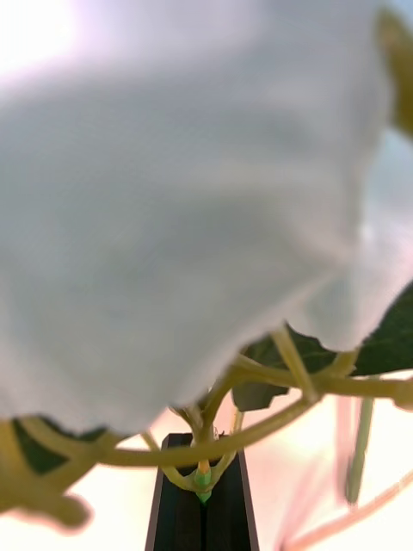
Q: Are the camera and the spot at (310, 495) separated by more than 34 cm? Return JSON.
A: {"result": false}
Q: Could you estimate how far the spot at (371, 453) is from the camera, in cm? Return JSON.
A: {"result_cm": 16.9}
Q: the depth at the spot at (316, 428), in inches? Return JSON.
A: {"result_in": 6.4}
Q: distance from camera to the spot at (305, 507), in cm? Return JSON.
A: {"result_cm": 17.1}
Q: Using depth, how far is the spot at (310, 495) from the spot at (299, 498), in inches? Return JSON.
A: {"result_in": 0.2}
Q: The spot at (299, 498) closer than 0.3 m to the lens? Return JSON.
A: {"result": true}
